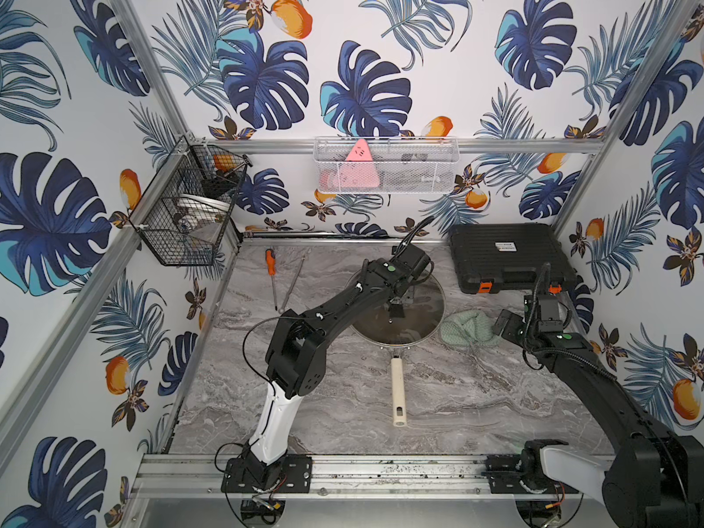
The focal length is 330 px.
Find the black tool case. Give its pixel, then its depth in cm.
(539, 249), 112.6 cm
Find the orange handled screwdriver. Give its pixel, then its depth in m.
(270, 258), 1.168 m
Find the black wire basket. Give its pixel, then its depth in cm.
(192, 199), 79.5 cm
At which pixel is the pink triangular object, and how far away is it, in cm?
(359, 164), 94.2 cm
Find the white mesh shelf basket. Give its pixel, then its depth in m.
(431, 164), 0.865 m
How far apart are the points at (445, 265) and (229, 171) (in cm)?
75.6
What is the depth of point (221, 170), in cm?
96.8
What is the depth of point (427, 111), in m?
0.887
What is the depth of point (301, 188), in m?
1.101
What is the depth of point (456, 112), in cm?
88.8
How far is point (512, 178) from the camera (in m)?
1.058
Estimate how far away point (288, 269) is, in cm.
116.1
